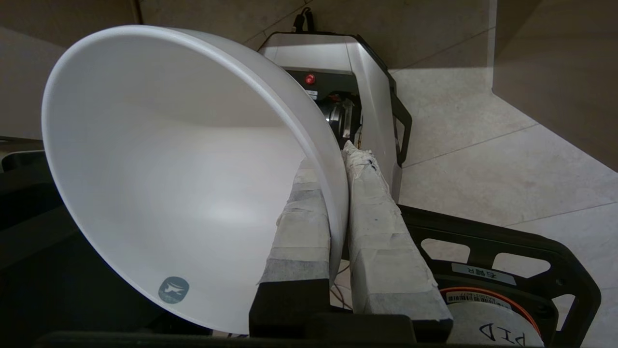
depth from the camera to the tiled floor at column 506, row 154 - 1.077 m.
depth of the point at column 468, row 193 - 1.175 m.
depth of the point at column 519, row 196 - 1.119 m.
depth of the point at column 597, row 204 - 1.056 m.
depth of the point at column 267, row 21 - 1.145 m.
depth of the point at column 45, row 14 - 0.972 m.
